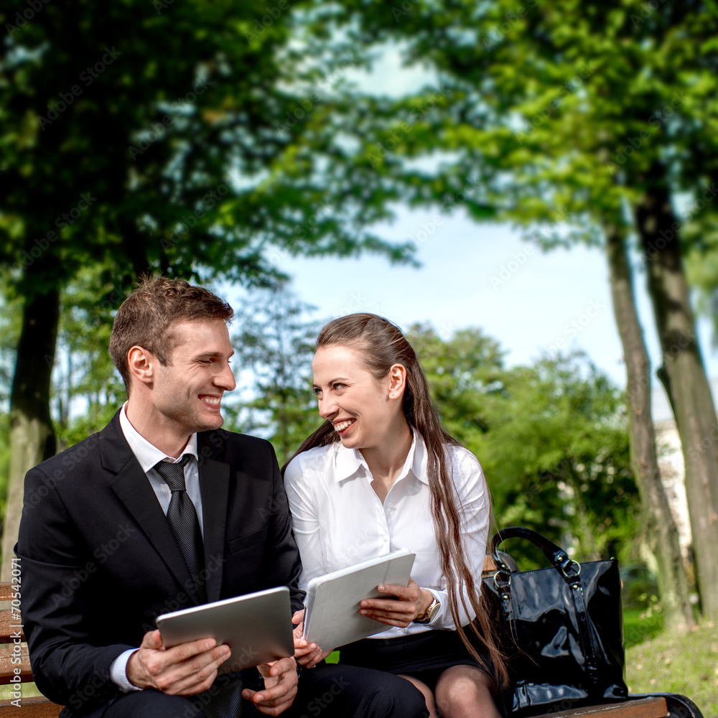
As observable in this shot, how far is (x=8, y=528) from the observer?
5320mm

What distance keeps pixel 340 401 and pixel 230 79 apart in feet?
18.5

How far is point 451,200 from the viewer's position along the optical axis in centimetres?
852

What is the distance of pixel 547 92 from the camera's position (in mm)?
8312

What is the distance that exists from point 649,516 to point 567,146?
4.37m

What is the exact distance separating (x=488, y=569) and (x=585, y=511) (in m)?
12.3

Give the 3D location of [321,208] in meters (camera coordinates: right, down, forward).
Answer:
(-0.40, -1.59, 7.33)

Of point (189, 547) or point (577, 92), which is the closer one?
point (189, 547)

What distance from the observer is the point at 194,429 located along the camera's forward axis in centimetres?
240

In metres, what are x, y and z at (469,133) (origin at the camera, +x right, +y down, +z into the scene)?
(1.32, -2.71, 8.35)

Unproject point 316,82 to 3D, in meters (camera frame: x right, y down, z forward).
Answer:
(-0.47, -3.02, 7.62)

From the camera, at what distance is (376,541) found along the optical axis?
8.64ft

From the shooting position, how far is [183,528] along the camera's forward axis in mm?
2271

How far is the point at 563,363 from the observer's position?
592 inches

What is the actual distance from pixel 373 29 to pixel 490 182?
2339 mm

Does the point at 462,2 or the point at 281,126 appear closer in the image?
the point at 281,126

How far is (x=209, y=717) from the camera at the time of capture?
208cm

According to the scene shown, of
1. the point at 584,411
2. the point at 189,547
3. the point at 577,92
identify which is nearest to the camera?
the point at 189,547

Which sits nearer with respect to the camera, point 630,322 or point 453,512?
point 453,512

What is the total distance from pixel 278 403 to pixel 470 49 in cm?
519

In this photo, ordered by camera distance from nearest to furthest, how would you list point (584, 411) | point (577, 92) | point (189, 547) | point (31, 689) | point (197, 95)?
point (189, 547), point (31, 689), point (197, 95), point (577, 92), point (584, 411)

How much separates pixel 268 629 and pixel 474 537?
1.09 m

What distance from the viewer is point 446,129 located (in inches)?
337
